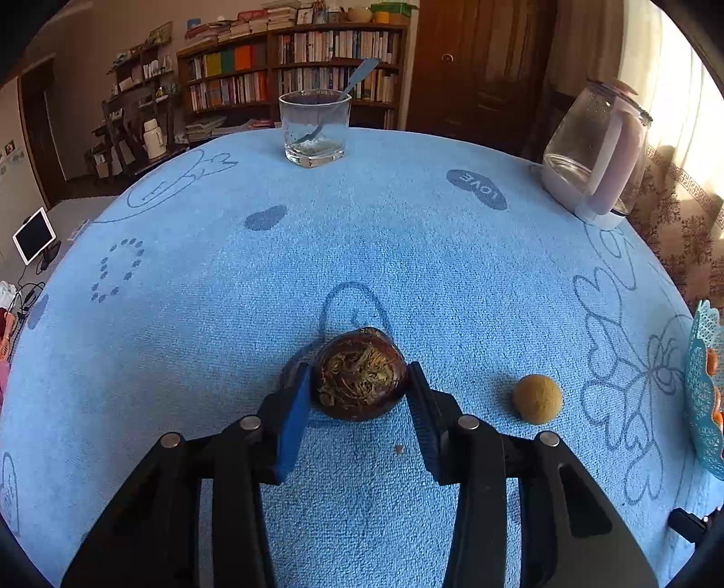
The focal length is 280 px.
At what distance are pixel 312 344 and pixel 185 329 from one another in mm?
75

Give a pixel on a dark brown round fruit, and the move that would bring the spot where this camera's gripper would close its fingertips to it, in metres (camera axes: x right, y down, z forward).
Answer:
[360, 374], offset (0.001, -0.006, -0.027)

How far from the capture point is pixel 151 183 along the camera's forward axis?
0.235 metres

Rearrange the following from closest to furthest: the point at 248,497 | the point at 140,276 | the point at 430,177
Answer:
the point at 248,497 → the point at 140,276 → the point at 430,177

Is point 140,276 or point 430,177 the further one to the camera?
point 430,177

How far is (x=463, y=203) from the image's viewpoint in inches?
9.23

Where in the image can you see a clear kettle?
(597,149)

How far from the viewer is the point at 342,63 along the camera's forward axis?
1.196 metres

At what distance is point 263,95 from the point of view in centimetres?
142.2

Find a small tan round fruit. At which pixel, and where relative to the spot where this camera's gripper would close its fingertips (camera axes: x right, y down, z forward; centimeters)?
[537,398], offset (8.6, 1.4, -2.3)

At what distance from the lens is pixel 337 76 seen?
1286mm

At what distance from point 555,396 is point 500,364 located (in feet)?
0.125

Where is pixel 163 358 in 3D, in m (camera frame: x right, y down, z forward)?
(-0.107, 0.033, 0.122)

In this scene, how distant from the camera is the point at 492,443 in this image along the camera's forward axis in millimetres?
62

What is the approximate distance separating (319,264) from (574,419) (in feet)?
0.607

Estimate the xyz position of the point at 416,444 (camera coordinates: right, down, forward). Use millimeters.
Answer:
(25, 66, 111)

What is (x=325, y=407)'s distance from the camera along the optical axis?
106mm

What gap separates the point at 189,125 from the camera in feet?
5.065

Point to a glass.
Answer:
[315, 129]

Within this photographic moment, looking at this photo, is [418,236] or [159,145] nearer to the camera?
[418,236]

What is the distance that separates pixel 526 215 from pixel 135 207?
1.304 feet
